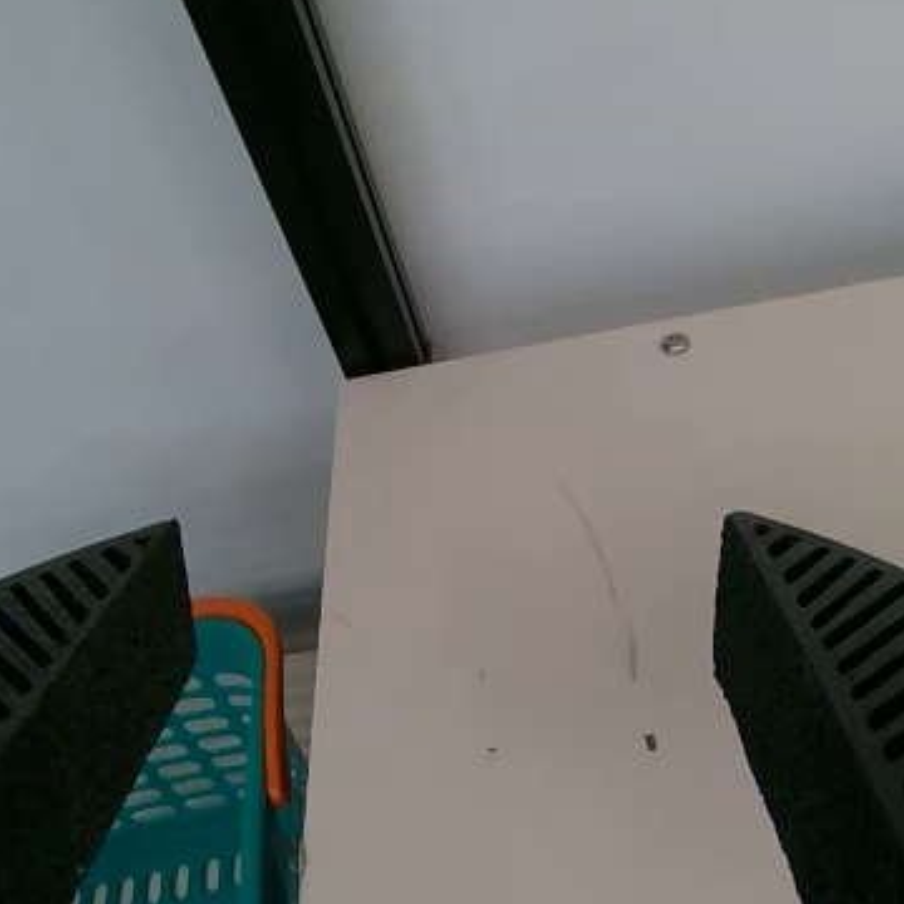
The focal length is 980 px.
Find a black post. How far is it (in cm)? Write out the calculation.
Pixel: (297, 174)
Endpoints: (257, 169), (354, 127)
Size in the image = √((354 - 257)² + (169 - 127)²) = 106 px
Actual size ≈ 4.5 cm
Depth = focal length × actual size / size in the image = 980 × 4.5 / 106 = 41.6 cm
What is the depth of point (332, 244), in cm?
44.8
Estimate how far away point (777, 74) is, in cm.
44.6
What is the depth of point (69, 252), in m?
0.49
